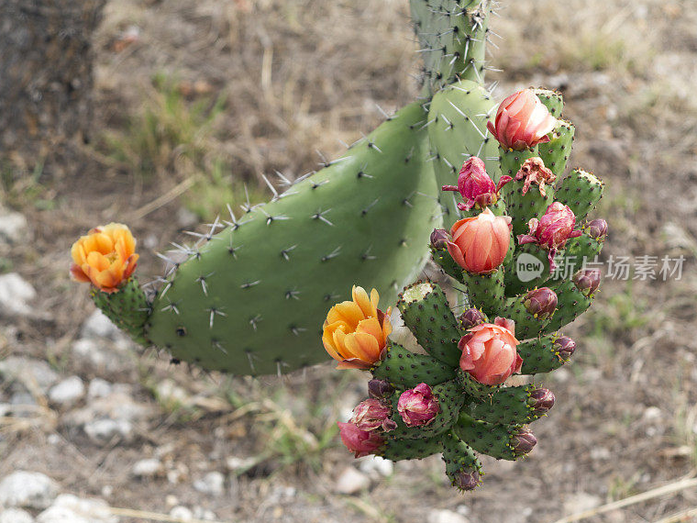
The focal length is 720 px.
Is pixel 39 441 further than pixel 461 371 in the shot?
Yes

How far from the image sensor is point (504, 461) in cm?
243

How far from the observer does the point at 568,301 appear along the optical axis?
104 centimetres

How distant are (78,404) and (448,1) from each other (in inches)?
74.0

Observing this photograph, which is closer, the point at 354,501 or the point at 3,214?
the point at 354,501

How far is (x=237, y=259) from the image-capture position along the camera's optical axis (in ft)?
4.80

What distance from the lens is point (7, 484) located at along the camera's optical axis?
83.9 inches

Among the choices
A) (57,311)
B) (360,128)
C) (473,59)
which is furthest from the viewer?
(360,128)

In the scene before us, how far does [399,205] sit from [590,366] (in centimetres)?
148

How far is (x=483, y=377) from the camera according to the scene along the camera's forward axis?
89cm

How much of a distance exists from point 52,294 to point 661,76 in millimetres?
3102

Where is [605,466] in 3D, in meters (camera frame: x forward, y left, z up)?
(2.36, -0.85, -0.68)

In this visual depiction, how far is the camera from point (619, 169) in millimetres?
3269

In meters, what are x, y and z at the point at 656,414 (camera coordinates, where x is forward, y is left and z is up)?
(2.48, -1.07, -0.53)

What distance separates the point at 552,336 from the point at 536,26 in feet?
11.1

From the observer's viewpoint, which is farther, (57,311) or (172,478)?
(57,311)

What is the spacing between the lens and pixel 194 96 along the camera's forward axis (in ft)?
12.0

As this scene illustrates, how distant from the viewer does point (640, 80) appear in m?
3.73

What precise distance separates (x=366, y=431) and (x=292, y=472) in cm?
146

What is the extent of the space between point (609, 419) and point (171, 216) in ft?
6.45

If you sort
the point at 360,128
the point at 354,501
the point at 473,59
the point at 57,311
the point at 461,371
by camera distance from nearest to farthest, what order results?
the point at 461,371
the point at 473,59
the point at 354,501
the point at 57,311
the point at 360,128

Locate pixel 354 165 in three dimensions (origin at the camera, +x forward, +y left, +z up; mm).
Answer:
(1489, -12, 199)

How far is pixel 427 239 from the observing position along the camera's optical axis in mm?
1630
